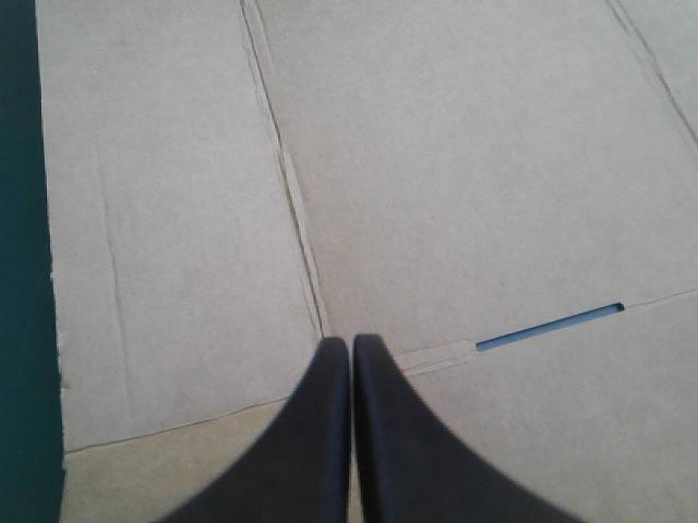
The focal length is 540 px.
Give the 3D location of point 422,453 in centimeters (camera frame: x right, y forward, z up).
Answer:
(1.0, 7.3, -2.9)

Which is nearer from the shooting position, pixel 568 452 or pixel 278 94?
pixel 568 452

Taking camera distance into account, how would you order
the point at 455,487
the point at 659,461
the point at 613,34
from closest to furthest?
the point at 455,487 < the point at 659,461 < the point at 613,34

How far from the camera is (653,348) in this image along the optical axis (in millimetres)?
200

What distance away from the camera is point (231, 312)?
225 mm

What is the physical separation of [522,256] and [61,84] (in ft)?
0.79

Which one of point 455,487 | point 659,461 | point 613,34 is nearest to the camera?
point 455,487

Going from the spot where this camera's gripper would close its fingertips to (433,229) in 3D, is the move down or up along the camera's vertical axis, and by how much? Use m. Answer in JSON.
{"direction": "up", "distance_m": 0.034}

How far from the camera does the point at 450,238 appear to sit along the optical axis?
8.84 inches

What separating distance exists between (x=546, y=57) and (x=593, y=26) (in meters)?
0.03

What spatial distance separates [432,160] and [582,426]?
120mm

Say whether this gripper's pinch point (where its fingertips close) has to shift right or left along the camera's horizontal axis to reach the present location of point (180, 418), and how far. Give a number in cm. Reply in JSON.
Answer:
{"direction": "left", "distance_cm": 6.6}

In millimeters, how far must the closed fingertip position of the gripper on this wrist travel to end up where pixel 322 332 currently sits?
99

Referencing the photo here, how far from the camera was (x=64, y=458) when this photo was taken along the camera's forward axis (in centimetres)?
21.3

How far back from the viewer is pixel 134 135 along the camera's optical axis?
26.2cm

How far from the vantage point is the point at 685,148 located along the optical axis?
0.737 feet

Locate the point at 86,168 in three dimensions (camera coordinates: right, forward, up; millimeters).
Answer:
(-123, 258, 32)

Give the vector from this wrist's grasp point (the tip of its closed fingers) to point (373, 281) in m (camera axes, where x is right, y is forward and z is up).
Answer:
(0.010, 0.102, 0.012)

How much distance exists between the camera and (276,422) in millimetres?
82

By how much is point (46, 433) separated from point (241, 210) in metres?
0.12

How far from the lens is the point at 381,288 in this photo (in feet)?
0.72

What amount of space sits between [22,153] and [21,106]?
2.9 cm

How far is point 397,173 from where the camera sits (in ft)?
0.78

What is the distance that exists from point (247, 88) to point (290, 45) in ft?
0.10

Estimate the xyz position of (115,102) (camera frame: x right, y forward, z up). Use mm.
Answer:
(-114, 270, 66)

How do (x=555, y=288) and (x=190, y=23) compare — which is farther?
(x=190, y=23)
